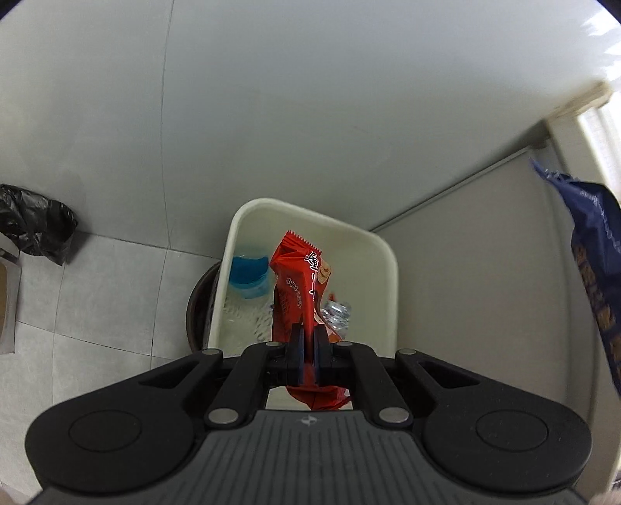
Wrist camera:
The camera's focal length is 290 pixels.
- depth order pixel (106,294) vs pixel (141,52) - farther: Pixel (106,294).
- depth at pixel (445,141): 10 in.
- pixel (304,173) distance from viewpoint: 13 in.
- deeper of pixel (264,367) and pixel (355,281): Pixel (355,281).
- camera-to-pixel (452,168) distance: 11 in.
